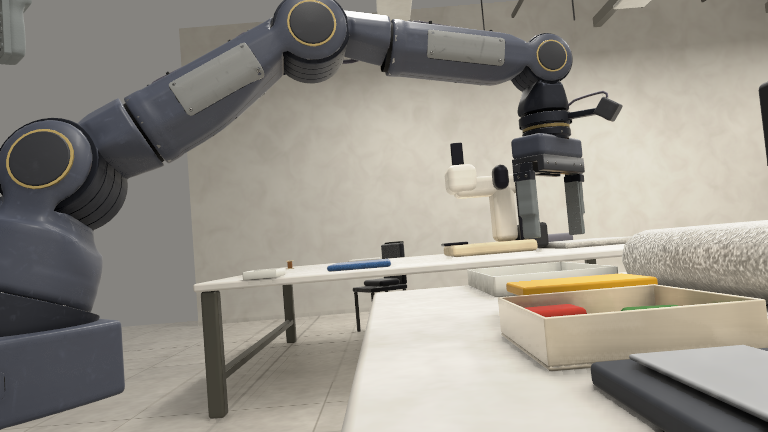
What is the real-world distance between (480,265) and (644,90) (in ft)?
22.124

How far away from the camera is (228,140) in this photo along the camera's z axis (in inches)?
348.75

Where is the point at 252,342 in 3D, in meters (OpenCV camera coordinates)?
(-1.453, 1.397, 6.499)

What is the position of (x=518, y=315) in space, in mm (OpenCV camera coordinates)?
(164, 121, 718)

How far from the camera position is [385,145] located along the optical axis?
884.9cm

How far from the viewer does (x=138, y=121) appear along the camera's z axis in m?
0.663

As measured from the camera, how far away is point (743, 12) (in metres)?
8.947

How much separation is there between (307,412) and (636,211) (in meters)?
6.922

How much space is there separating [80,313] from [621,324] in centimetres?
56.1

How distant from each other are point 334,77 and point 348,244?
253.5 cm

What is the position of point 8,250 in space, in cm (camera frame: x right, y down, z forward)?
(-37.5, 3.4, 58.8)

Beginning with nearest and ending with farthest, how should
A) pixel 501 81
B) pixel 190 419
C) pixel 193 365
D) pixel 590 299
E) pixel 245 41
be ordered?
pixel 245 41 → pixel 501 81 → pixel 590 299 → pixel 190 419 → pixel 193 365

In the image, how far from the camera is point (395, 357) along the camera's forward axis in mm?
746

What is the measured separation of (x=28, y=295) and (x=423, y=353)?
0.450m

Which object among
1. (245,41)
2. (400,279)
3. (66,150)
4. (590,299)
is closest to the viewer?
(66,150)

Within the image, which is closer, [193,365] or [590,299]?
[590,299]

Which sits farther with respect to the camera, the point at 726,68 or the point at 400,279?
the point at 726,68

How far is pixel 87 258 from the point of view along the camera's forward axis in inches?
25.22

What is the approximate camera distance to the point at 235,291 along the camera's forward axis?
8.736 meters

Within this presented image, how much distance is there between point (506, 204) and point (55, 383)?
4.448 meters

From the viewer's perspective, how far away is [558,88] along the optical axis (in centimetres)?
76.8

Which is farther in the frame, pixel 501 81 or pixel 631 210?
pixel 631 210

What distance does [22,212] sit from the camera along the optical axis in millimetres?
613
